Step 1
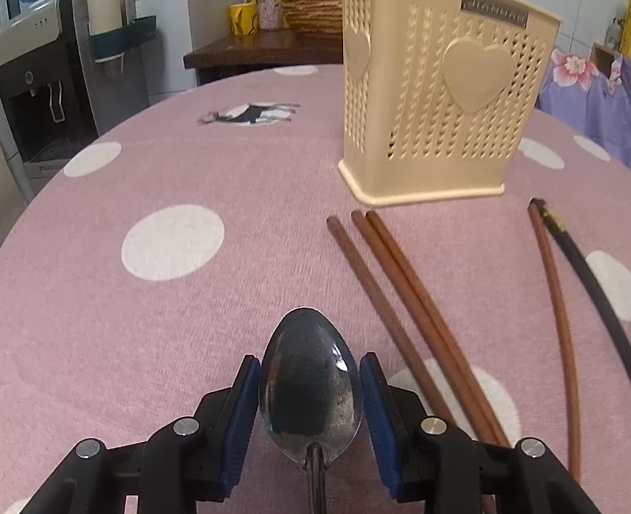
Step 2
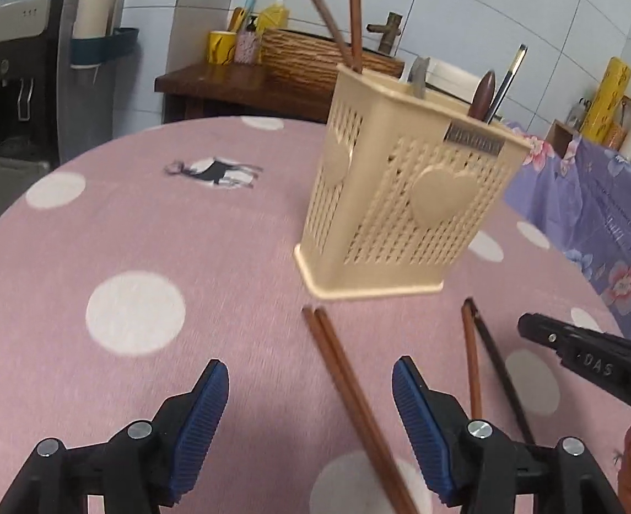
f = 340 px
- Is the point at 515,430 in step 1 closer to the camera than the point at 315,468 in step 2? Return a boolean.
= true
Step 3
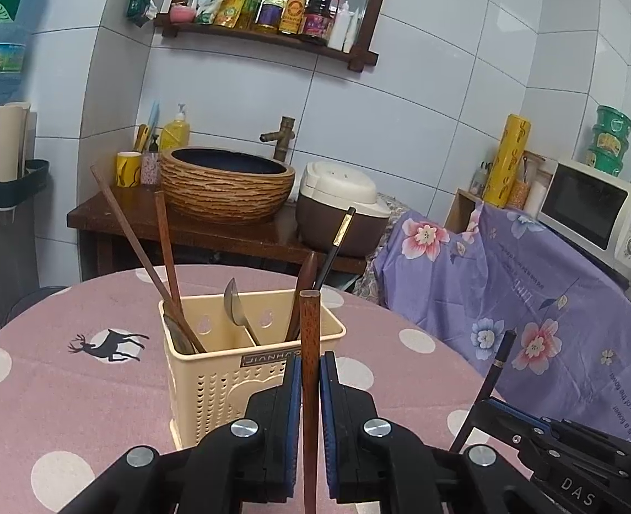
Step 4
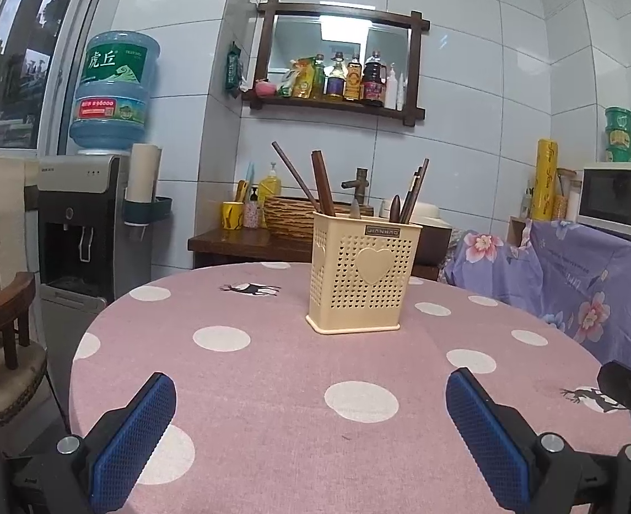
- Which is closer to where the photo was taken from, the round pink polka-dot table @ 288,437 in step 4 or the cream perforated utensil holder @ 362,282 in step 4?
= round pink polka-dot table
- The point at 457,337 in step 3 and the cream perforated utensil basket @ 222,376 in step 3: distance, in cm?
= 77.5
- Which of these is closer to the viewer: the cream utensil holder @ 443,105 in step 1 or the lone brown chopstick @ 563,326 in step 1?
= lone brown chopstick
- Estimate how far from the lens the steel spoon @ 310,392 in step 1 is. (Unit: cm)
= 10.3
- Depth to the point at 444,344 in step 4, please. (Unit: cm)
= 43.8
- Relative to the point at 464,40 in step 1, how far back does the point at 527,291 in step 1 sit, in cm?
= 2.7
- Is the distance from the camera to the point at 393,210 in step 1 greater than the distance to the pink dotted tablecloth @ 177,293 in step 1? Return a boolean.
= true
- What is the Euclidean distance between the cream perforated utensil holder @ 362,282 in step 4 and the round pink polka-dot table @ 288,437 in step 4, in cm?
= 24.5
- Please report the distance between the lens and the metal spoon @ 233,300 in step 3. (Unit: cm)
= 27.2
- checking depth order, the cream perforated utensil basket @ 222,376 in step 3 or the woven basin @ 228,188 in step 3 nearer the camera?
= cream perforated utensil basket
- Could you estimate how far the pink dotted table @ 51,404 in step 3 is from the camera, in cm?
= 25.8
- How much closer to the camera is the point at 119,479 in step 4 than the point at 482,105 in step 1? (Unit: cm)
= 12.0
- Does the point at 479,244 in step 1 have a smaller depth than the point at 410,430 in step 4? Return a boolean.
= true
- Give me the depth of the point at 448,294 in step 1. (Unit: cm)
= 17.3
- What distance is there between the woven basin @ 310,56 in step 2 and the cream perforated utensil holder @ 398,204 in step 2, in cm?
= 61.8
